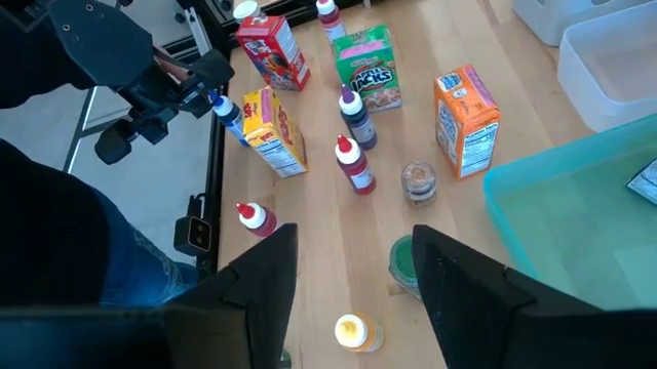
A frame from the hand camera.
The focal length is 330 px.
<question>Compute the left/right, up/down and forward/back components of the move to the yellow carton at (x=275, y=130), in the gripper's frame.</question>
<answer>Left 2.9 inches; down 1.1 inches; forward 12.2 inches.</answer>
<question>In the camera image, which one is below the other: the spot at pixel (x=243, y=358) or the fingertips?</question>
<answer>The spot at pixel (x=243, y=358).</answer>
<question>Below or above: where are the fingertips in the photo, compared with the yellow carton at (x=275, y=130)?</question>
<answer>Below.</answer>
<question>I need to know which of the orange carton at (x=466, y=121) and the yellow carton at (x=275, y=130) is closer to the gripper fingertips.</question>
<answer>The orange carton.</answer>
